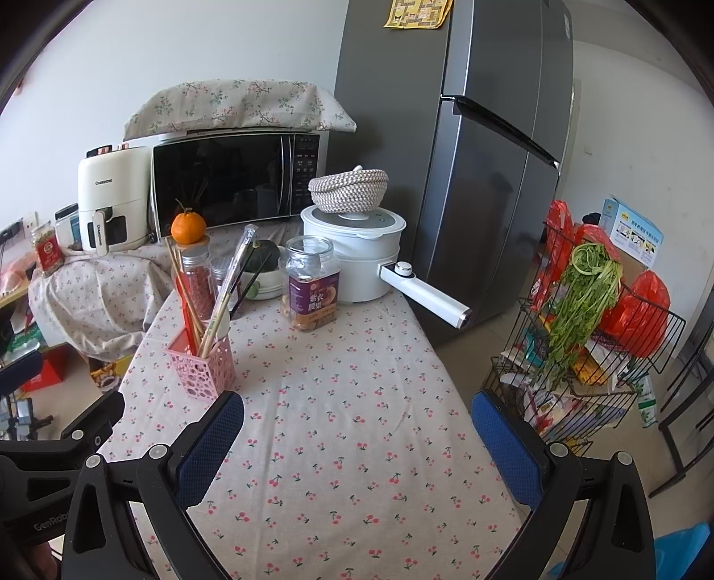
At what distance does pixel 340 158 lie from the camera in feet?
2.926

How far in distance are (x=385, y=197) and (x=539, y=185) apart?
0.662 m

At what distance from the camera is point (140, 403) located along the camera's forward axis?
1.063 feet

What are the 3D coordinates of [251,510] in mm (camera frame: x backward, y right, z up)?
(-245, -127, -231)

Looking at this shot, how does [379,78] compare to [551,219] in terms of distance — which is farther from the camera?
[379,78]

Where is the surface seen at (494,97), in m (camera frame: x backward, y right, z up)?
(-0.475, 0.346, 0.554)

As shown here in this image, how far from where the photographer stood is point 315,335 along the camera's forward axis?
0.527 metres

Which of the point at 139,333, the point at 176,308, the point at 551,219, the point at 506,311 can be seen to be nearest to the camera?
the point at 551,219

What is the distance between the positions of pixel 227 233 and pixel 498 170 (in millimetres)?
792

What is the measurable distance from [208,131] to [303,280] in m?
0.458

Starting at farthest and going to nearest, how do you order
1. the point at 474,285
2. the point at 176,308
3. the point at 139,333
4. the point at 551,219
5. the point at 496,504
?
1. the point at 474,285
2. the point at 139,333
3. the point at 176,308
4. the point at 551,219
5. the point at 496,504

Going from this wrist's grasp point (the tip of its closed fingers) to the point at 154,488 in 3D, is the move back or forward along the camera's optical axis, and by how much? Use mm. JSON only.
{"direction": "back", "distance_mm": 84}

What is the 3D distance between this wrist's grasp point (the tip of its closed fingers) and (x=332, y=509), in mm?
238

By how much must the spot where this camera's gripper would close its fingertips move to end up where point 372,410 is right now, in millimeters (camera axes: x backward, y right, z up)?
(-269, 19, -110)

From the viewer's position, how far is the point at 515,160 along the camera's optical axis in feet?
2.170

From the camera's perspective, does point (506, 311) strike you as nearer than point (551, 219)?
No

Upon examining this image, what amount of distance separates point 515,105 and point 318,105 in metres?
0.560

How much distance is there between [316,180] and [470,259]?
51.3 centimetres

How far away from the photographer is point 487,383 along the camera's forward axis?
686 mm

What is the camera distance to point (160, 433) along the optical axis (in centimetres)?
29.6

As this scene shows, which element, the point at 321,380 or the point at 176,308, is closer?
the point at 321,380

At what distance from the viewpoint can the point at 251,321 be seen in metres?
0.534

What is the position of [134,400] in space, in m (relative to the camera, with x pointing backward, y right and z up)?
(-0.324, -0.371, -0.143)

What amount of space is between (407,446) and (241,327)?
37.7 centimetres

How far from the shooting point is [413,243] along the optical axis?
2.352ft

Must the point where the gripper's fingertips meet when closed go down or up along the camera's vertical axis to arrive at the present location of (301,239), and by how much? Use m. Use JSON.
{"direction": "up", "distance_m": 0.177}

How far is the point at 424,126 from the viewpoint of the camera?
22.08 inches
